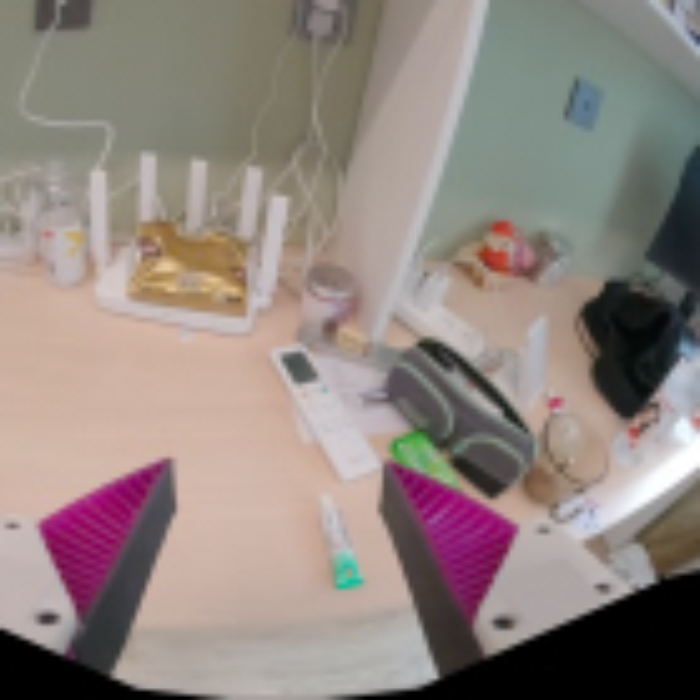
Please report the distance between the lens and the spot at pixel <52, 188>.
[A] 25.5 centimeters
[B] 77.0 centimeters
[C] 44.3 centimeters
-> C
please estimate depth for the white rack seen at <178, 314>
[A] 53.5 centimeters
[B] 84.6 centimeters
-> A
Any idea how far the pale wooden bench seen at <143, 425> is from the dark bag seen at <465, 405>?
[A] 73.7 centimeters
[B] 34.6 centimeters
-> B
